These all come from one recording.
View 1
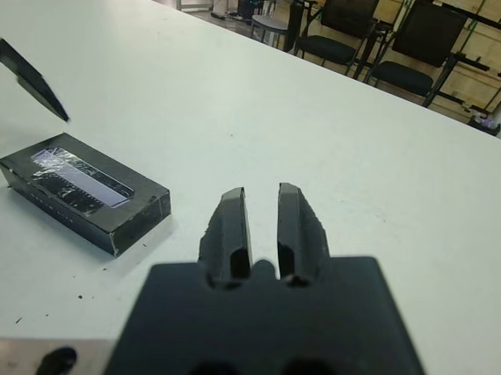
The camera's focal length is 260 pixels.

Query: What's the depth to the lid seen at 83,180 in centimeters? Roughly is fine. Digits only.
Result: 20
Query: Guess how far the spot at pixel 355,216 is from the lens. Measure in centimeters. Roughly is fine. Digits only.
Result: 25
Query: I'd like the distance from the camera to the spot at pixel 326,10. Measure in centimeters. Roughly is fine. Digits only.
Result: 226
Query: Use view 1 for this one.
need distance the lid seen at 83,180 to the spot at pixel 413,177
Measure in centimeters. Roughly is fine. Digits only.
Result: 35
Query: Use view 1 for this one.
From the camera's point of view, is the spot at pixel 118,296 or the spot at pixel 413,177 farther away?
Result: spot at pixel 413,177
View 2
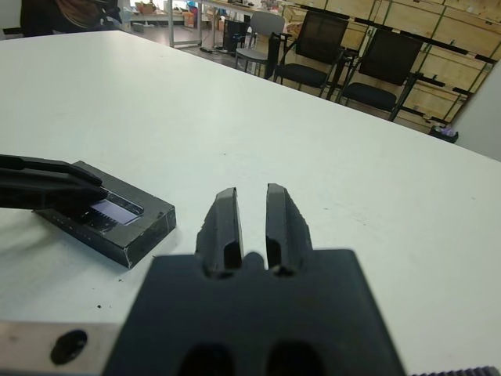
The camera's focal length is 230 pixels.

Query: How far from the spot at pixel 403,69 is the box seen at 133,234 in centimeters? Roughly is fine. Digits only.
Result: 266
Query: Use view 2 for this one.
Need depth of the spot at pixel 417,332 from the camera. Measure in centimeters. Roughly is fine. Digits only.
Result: 18
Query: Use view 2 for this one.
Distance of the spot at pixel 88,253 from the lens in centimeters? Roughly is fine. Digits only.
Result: 18
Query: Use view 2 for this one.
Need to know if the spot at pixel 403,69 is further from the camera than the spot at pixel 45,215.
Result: yes
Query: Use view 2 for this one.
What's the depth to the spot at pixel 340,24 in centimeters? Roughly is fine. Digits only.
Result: 210
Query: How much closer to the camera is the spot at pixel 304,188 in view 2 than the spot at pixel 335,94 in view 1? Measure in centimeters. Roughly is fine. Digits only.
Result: 19
